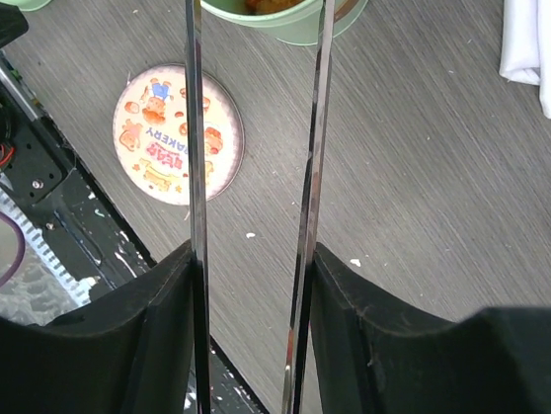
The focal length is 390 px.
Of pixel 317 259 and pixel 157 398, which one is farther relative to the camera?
pixel 317 259

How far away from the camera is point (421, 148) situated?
0.332m

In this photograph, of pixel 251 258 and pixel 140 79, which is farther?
pixel 251 258

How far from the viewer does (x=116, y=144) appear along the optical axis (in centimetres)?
38.1

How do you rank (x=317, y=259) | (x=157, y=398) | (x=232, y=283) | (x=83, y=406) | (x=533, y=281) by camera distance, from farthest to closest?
(x=232, y=283)
(x=533, y=281)
(x=317, y=259)
(x=157, y=398)
(x=83, y=406)

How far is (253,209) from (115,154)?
0.159m

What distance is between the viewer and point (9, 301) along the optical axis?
504mm

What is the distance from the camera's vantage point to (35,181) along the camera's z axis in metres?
0.422

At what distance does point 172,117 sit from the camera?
358mm

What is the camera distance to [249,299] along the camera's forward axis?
41.9 cm

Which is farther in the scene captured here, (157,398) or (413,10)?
(413,10)

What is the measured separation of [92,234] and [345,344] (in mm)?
424

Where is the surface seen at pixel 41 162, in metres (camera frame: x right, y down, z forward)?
(-0.258, -0.049, 0.414)

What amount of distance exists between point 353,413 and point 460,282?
0.322 m

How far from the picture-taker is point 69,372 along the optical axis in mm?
51

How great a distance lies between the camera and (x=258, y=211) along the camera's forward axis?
1.260 feet

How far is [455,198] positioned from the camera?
1.110ft

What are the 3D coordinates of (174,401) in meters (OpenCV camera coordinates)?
(-0.027, 0.051, 0.101)

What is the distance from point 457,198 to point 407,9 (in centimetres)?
16.0

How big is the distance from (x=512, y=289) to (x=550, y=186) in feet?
0.315

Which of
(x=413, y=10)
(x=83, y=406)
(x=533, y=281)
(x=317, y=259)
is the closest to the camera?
(x=83, y=406)

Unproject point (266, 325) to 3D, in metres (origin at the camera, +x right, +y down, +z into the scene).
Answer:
(-0.011, 0.129, 0.425)

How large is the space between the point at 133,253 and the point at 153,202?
7.1 centimetres
